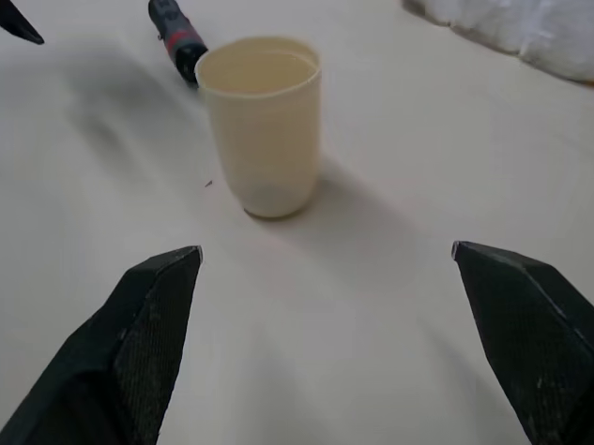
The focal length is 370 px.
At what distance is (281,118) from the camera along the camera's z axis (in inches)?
6.84

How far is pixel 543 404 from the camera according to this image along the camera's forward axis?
0.218 feet

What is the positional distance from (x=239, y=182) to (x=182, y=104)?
14.1cm

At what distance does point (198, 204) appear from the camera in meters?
0.23

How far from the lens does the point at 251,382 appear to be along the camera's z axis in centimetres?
15.7

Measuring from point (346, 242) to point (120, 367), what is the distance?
0.16 metres

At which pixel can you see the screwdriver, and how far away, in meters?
(176,37), 0.321 meters

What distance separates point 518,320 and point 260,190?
0.15 m

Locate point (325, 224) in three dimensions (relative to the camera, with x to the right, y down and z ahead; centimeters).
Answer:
(1.7, 0.1, 21.9)

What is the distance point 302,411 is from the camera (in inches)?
5.81

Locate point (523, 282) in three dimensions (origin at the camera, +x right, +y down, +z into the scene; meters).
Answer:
(0.045, 0.012, 0.073)

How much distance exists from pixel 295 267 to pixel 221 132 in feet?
0.26

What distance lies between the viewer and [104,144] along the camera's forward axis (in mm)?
274

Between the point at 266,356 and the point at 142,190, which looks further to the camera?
the point at 142,190

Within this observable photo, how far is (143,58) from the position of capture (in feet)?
1.18

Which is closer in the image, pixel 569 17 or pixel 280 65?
pixel 280 65

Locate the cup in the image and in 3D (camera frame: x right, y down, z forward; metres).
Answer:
(261,119), at (-0.017, -0.048, 0.171)

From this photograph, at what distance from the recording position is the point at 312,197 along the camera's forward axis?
0.767ft

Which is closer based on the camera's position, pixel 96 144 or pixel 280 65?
pixel 280 65
